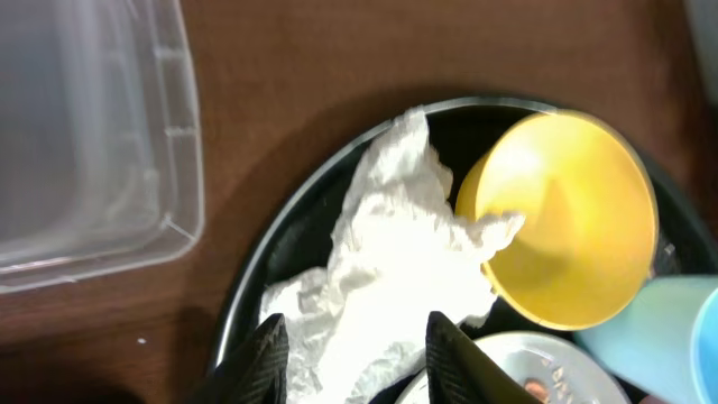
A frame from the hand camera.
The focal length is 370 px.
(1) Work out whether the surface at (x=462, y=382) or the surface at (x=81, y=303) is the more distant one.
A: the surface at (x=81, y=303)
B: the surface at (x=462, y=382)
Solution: A: the surface at (x=81, y=303)
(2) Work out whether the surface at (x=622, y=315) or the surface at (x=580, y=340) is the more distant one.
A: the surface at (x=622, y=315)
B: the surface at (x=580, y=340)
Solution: B: the surface at (x=580, y=340)
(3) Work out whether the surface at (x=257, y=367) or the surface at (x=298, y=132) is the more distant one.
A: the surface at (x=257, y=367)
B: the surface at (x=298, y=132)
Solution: B: the surface at (x=298, y=132)
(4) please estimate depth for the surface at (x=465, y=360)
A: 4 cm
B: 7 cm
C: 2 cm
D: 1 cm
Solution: B: 7 cm
